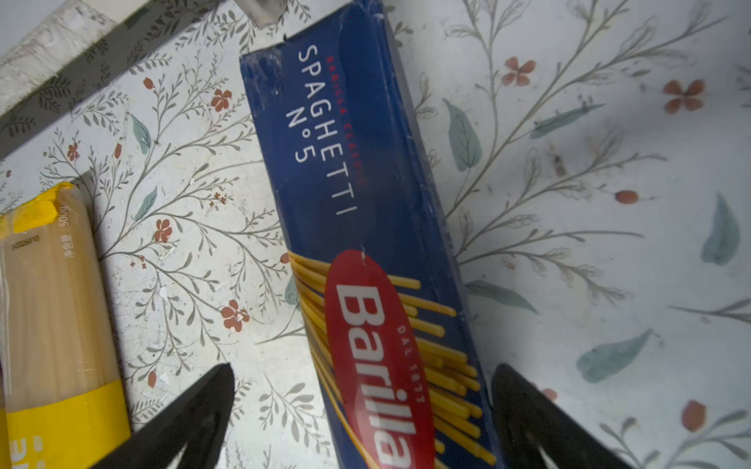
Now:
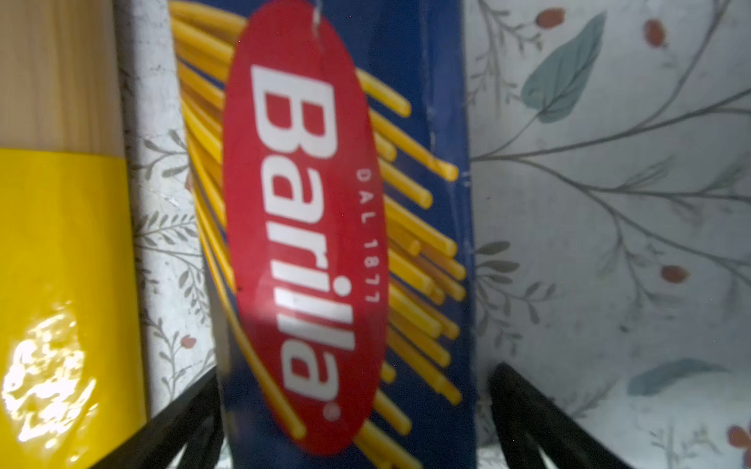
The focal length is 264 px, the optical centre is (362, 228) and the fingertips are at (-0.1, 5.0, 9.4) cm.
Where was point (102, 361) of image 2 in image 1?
out of view
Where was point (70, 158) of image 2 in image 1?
[91, 393]
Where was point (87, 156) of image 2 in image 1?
[98, 388]
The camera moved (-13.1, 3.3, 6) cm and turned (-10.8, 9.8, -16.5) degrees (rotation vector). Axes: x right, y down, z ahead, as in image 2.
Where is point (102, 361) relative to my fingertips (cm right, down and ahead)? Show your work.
Match in image 1: out of view, so can't triangulate
Estimated depth: about 9.2 cm
Right of the camera: about -9.1 cm
Down from the camera: about 4.4 cm
From the fingertips = (right, down, depth) - fingertips = (-9.1, 4.4, 9.2) - (-0.1, 5.0, 9.4) = (-9.0, -0.6, -0.2) cm
Between the fingers? no
